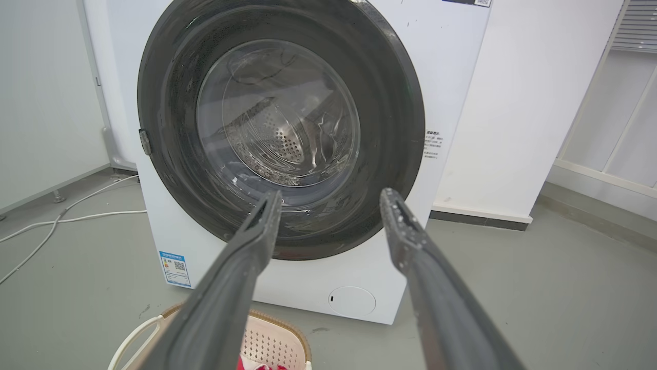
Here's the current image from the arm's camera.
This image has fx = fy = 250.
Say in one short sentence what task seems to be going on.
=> The robot seems to be doing laundry, moving items between a container and the appliance.
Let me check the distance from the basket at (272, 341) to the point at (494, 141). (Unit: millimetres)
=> roughly 1011 millimeters
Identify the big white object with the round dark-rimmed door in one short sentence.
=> It is a front-loading washing machine.
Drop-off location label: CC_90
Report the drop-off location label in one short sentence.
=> The drop-off location label is CC_90.
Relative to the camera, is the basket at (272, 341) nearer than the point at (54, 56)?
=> yes
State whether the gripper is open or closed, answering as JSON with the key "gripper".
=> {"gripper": "open"}
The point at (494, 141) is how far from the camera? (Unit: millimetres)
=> roughly 965 millimeters
